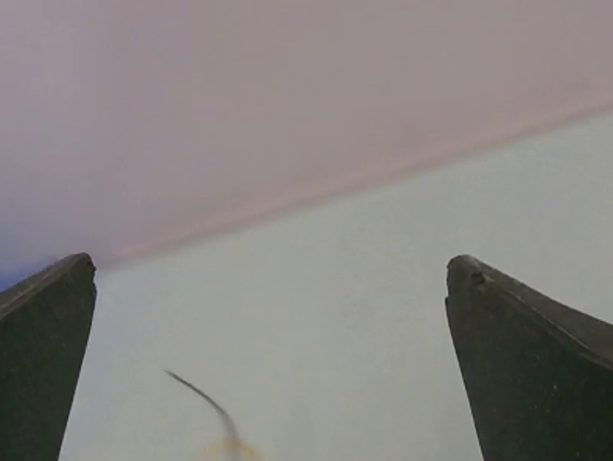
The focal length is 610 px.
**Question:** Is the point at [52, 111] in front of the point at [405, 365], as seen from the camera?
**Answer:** No

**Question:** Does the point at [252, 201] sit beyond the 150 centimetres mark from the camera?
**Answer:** No

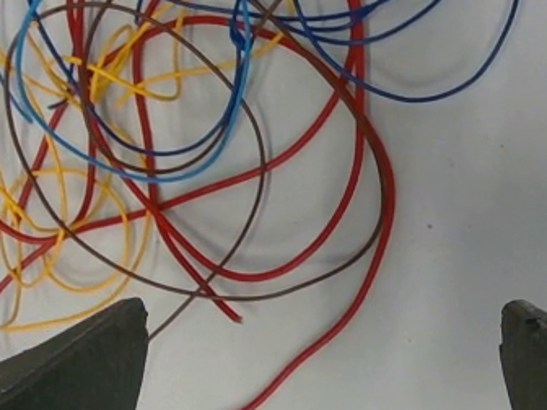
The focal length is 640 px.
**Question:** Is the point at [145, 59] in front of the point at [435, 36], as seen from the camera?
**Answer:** No

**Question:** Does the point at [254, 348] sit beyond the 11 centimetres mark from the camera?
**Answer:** Yes

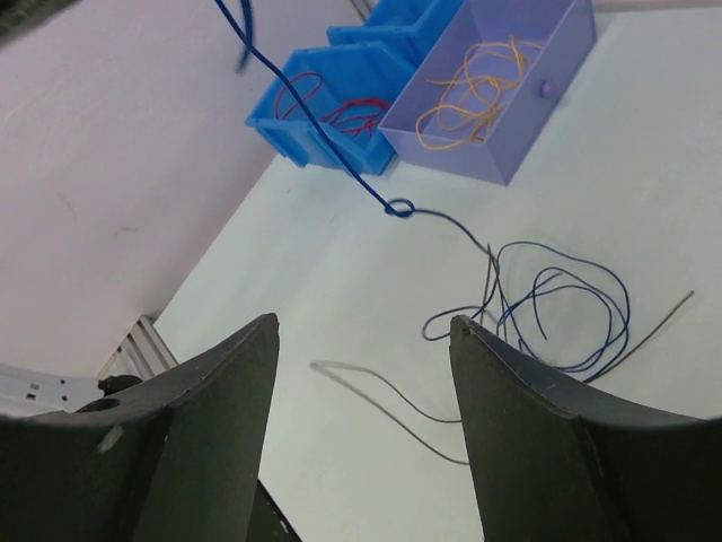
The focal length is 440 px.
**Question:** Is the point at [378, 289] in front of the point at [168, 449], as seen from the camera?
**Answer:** No

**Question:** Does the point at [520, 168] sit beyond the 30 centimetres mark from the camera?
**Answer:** Yes

